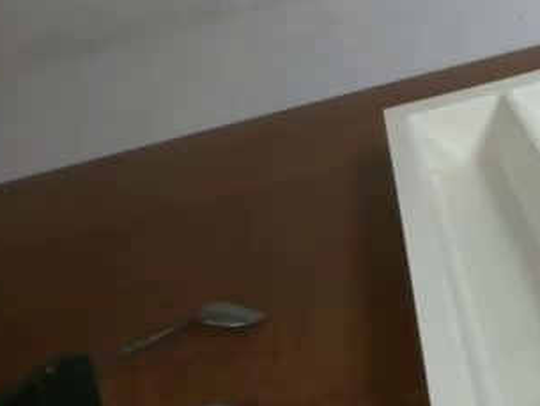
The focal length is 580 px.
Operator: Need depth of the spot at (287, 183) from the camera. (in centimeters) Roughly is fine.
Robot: 49cm
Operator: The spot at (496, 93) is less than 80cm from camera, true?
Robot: yes
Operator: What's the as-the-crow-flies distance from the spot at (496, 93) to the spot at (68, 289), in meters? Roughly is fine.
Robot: 0.36m
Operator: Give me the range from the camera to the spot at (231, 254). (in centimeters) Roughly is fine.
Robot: 44cm
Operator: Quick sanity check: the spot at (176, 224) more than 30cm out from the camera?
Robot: yes
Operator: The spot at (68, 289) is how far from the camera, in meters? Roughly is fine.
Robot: 0.48m
